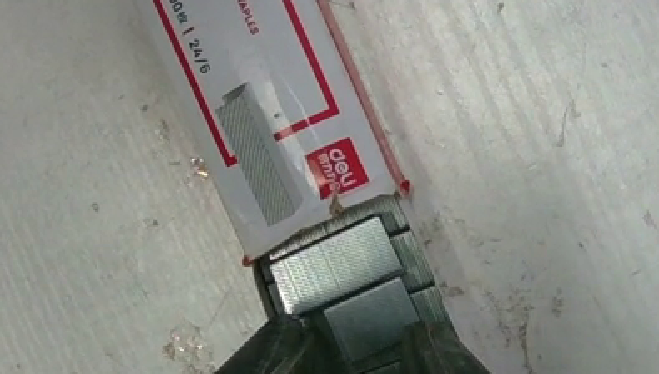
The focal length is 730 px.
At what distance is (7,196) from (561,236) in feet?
0.434

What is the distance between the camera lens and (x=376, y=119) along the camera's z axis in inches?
6.31

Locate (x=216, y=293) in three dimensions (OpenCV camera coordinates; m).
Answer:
(-0.026, 0.025, 0.170)

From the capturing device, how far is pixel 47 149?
18.0 cm

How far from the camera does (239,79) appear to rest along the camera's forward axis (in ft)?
0.489

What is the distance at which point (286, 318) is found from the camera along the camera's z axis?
13.5 centimetres

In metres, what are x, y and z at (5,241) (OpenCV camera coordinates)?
(-0.079, 0.014, 0.182)

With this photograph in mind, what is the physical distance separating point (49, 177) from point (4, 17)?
4.1cm

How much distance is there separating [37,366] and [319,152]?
9.3cm

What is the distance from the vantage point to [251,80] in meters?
0.148

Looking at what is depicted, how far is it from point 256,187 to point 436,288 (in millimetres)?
43

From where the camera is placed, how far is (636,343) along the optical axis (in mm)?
150

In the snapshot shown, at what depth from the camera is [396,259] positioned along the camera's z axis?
0.147 metres

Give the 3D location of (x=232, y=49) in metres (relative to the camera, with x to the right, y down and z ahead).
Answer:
(-0.019, -0.027, 0.149)

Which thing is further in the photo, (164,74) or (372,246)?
(164,74)

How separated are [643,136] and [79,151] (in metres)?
0.129

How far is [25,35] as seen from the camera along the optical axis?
0.182m

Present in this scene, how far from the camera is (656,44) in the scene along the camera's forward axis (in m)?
0.152
